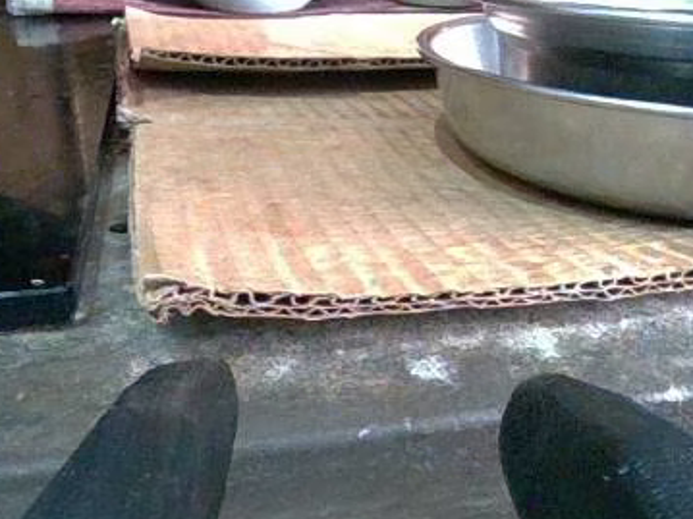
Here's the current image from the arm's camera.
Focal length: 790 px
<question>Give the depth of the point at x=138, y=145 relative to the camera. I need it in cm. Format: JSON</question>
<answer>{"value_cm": 24.5}</answer>
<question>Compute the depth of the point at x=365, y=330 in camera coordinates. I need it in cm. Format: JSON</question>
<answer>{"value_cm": 16.2}</answer>
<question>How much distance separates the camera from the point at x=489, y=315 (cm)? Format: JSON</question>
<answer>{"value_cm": 16.8}</answer>
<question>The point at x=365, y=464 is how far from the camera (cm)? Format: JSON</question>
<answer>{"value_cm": 13.8}</answer>
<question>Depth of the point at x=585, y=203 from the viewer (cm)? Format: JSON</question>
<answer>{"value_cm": 21.7}</answer>
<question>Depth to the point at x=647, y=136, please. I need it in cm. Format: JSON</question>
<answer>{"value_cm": 18.6}</answer>
